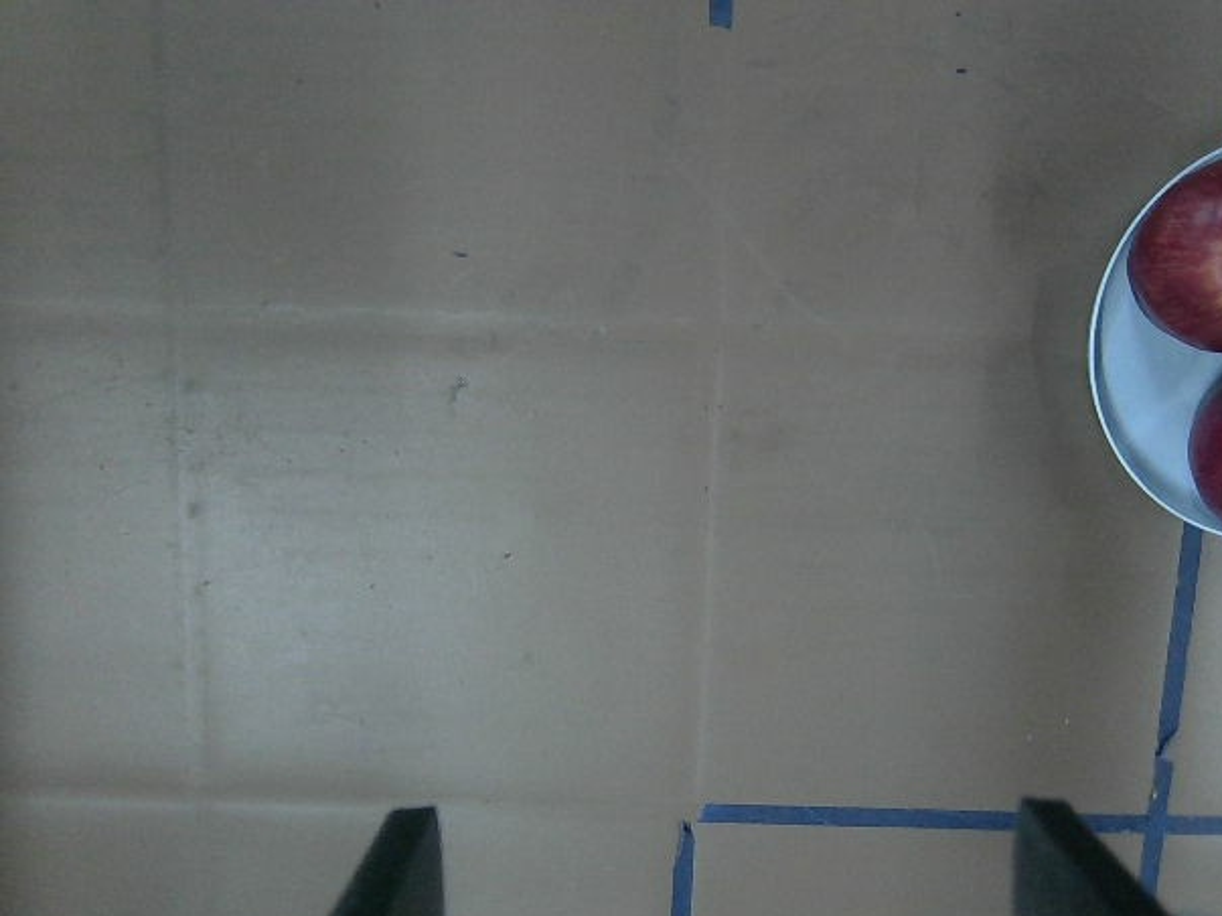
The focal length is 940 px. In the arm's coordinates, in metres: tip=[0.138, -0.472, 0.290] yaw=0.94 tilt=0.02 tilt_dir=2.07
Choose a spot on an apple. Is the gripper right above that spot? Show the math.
Apple: at (1212, 252)
Spot straight below the gripper: (677, 561)
Error right in the image: about 0.204 m
Error up in the image: about 0.127 m
Image right, in the arm's axes = (cos(yaw), sin(yaw)) = (cos(0.94), sin(0.94)) = (0.590, 0.808)
Image up, in the arm's axes = (-sin(yaw), cos(yaw)) = (-0.808, 0.590)
Move = error right * image right + error up * image up = 0.204 * (0.590, 0.808) + 0.127 * (-0.808, 0.590) = (0.018, 0.240) m
New position = tip + move = (0.138, -0.472) + (0.018, 0.240) = (0.156, -0.232) m
Distance to move = sqrt(0.018^2 + 0.240^2) = 0.241 m
Lined up (within 0.02 m)? 0.241 >= 0.02, so no
